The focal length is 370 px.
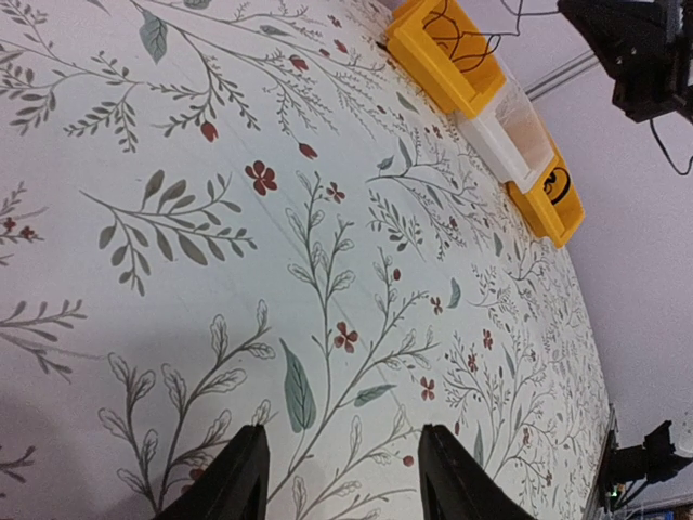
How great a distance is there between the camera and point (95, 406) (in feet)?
0.267

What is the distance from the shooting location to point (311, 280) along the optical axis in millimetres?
157

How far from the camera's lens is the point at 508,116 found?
0.458 m

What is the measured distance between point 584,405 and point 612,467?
159mm

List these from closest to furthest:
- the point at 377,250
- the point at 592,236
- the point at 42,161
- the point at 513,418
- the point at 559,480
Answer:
the point at 42,161, the point at 377,250, the point at 513,418, the point at 559,480, the point at 592,236

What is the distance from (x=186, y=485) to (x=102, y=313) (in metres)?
0.058

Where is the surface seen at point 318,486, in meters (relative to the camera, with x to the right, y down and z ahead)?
(-0.009, 0.087, 0.120)

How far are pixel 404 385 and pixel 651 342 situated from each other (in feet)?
2.421

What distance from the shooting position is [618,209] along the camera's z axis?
628 mm

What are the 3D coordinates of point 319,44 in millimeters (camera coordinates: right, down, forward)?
(-17, -156, 244)

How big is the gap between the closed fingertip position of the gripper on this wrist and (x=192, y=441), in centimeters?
4.7

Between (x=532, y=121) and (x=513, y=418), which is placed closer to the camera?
(x=513, y=418)

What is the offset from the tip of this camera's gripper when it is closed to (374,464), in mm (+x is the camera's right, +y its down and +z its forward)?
(13, 39, 48)

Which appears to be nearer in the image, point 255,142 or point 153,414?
point 153,414

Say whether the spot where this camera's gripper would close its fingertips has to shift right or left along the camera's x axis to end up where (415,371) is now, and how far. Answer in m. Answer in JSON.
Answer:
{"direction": "right", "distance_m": 0.037}

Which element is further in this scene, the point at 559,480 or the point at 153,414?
the point at 559,480

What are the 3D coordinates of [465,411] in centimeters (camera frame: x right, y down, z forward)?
(7.4, 9.5, 20.3)

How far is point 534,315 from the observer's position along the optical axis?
358mm

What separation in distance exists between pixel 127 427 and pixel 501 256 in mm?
337

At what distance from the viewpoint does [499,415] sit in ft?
0.760

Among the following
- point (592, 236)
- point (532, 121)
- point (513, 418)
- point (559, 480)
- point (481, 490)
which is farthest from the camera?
point (592, 236)

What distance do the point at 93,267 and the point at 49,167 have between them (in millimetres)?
38

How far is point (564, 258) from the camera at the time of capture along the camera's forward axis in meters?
0.610

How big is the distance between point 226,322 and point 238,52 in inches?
5.77

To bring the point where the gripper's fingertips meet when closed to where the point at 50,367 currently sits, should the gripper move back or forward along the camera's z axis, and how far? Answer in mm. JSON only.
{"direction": "back", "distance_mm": 18}

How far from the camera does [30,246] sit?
0.269 ft

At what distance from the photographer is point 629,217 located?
2.007 ft
